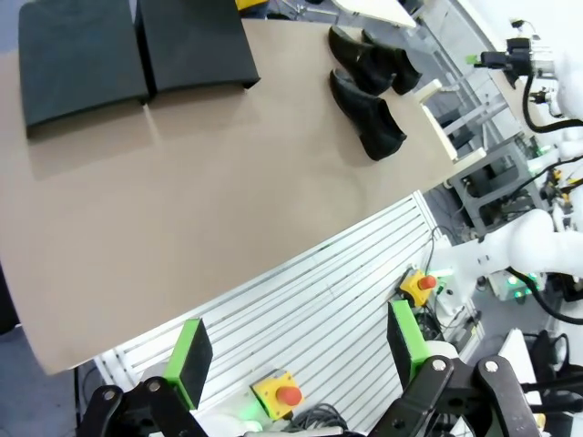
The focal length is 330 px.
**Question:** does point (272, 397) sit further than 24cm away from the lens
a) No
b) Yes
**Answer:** b

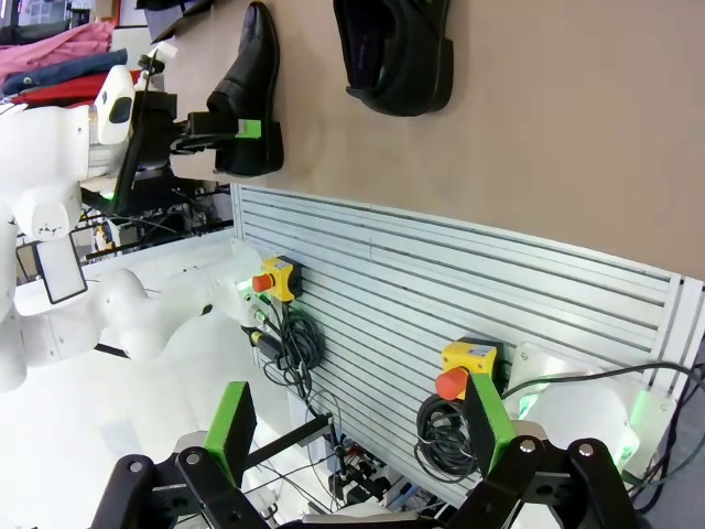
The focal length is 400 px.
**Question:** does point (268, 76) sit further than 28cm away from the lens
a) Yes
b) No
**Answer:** a

